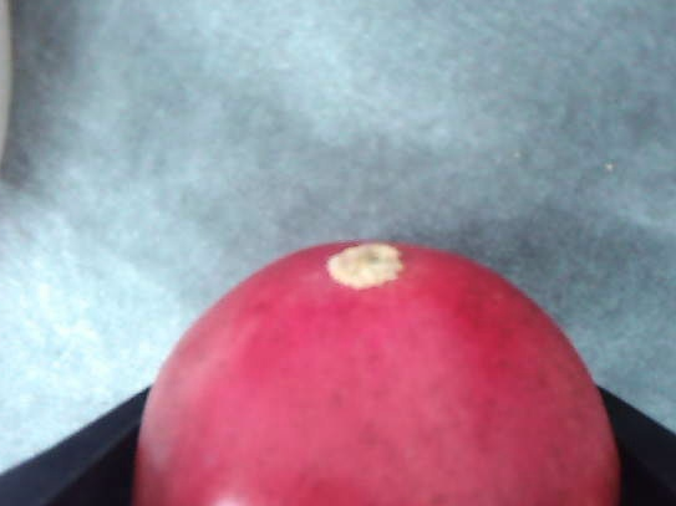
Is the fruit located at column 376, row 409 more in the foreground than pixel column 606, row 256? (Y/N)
Y.
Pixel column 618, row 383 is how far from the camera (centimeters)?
About 12.1 cm.
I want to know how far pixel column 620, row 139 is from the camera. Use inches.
I'd say 4.3 in.
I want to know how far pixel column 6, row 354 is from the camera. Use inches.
It's 6.5 in away.
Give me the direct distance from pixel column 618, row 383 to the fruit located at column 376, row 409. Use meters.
~0.078 m
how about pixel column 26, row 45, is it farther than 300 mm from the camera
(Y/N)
N.
